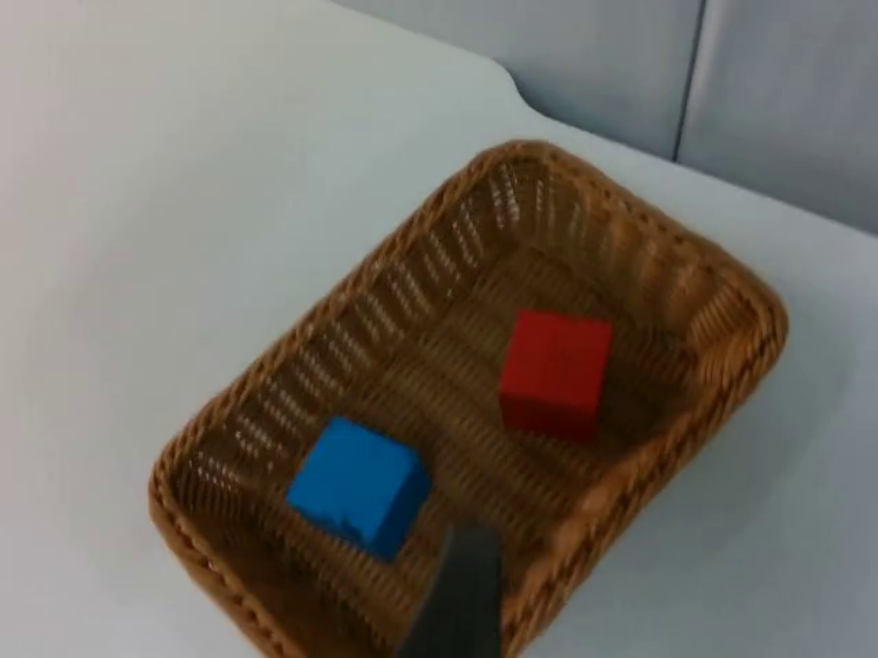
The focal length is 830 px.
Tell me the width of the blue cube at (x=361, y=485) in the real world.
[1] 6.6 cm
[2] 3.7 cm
1
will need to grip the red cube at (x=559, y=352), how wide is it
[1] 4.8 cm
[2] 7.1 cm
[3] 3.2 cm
1
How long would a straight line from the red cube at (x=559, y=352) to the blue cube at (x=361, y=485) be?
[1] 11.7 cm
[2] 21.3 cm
1
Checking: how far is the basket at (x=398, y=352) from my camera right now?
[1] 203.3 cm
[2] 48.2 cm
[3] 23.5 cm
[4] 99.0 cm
2
